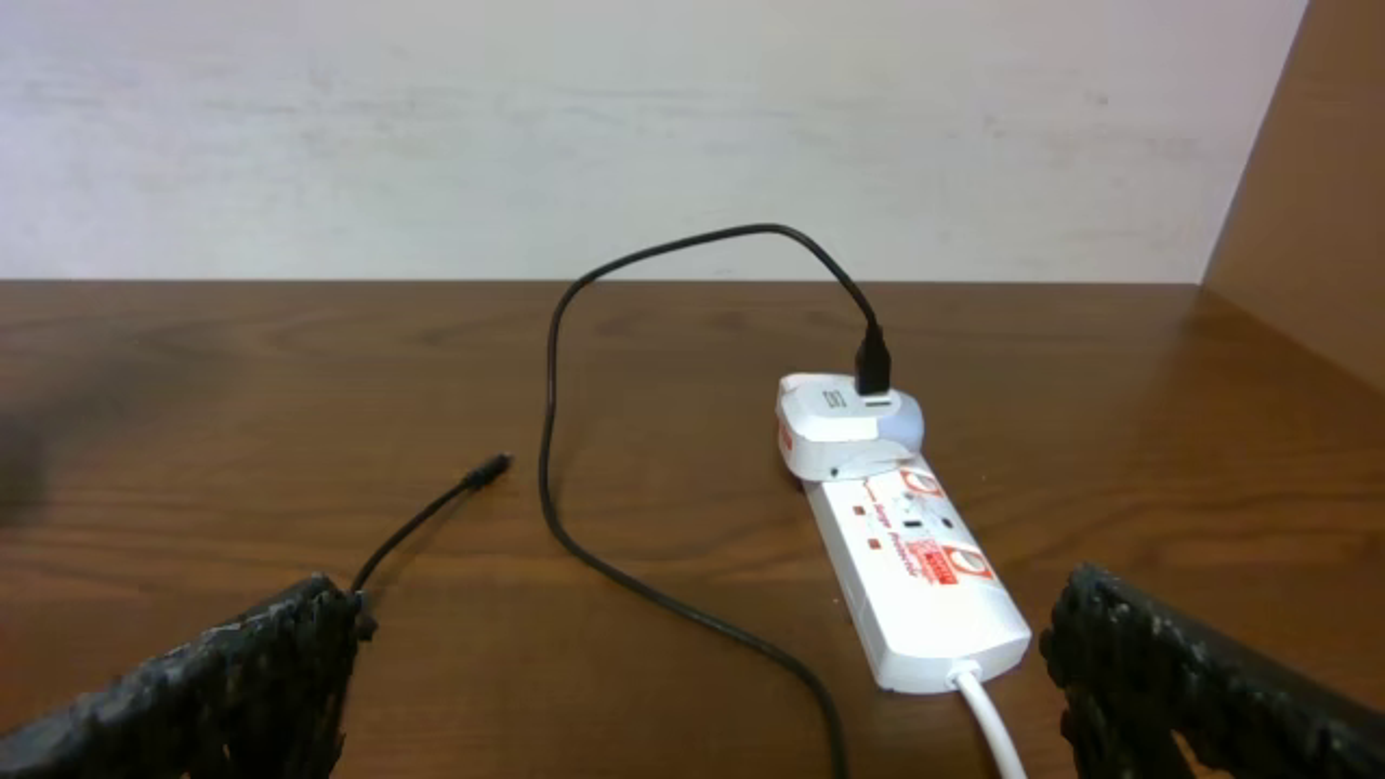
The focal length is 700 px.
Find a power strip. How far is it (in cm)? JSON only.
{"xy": [935, 615], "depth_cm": 27.4}
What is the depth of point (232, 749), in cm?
6.9
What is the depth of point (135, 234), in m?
0.560
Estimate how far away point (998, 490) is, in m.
0.377
